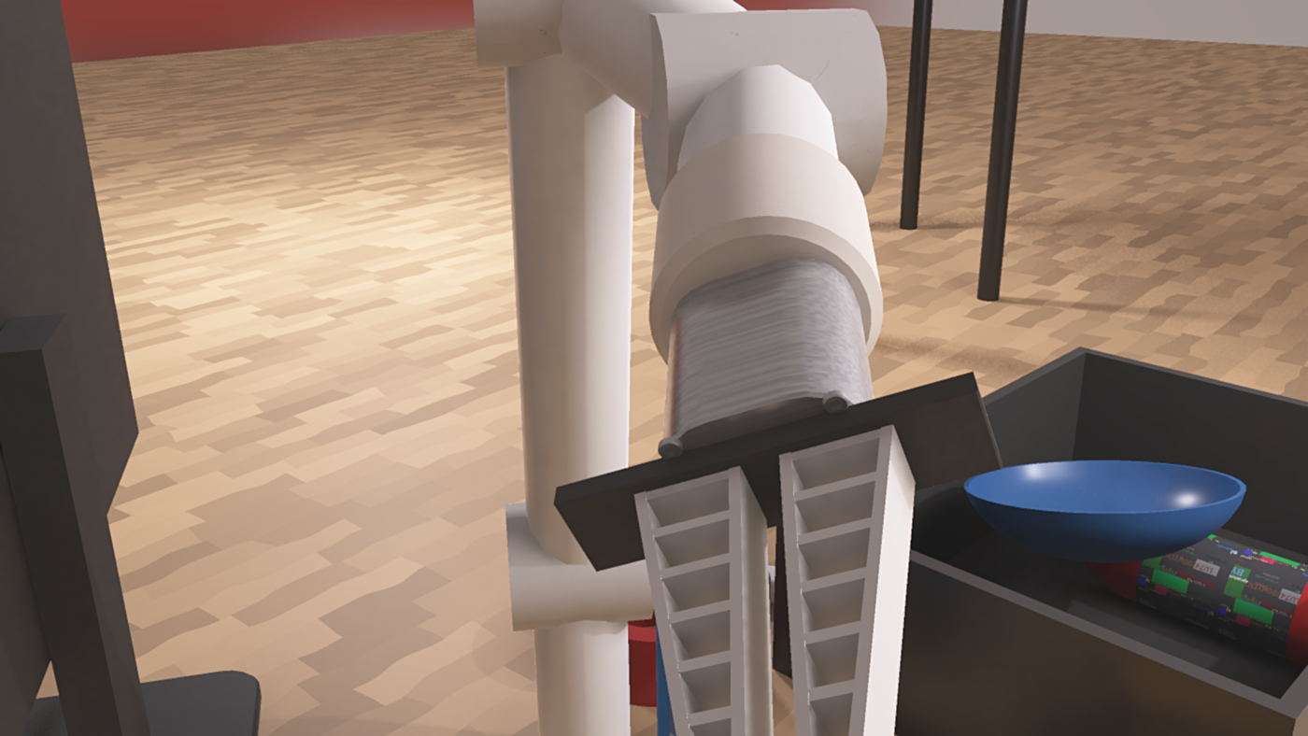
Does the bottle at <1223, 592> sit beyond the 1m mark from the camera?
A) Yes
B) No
B) No
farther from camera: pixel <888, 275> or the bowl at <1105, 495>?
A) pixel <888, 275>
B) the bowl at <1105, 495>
A) pixel <888, 275>
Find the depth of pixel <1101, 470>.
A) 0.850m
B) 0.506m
A) 0.850m
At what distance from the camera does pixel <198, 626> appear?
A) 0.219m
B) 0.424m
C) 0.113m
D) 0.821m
D) 0.821m
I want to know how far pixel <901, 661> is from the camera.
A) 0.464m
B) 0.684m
B) 0.684m
